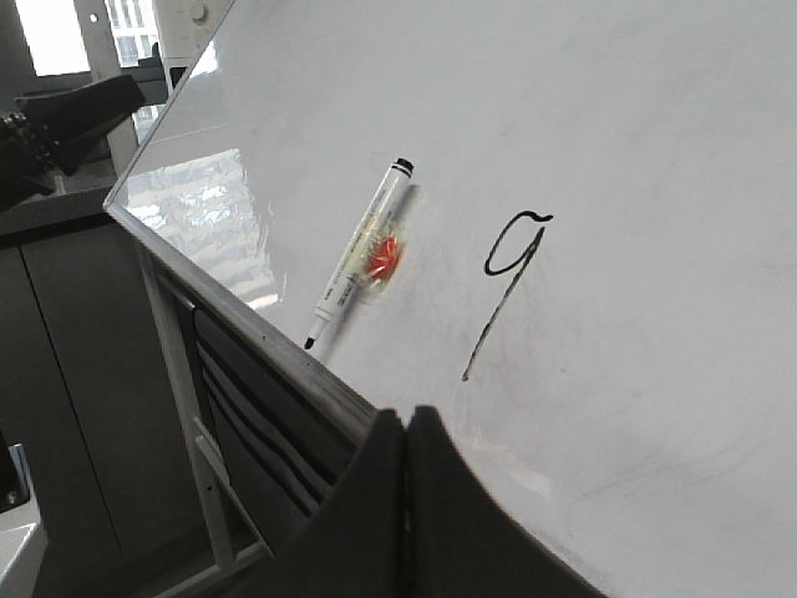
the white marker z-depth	40 centimeters
